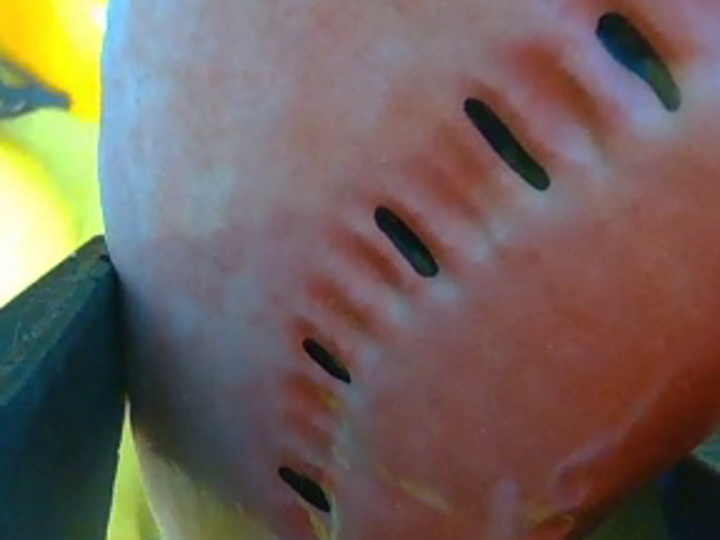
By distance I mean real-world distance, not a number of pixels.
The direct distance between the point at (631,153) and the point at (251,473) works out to 61 mm.
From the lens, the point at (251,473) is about 110 mm away.
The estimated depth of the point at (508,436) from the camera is 83 mm.
